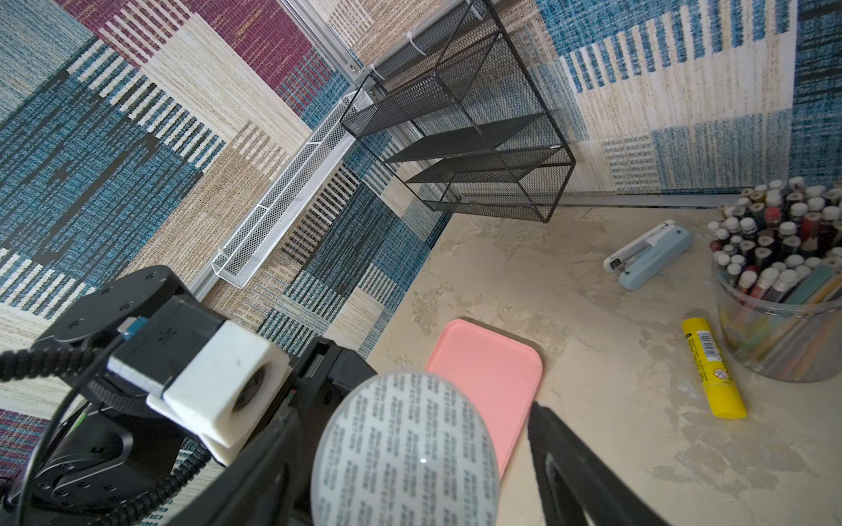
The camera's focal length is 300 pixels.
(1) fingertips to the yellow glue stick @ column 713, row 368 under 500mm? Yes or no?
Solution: yes
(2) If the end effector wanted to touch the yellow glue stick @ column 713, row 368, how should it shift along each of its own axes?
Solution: 317mm right / 150mm down / 174mm forward
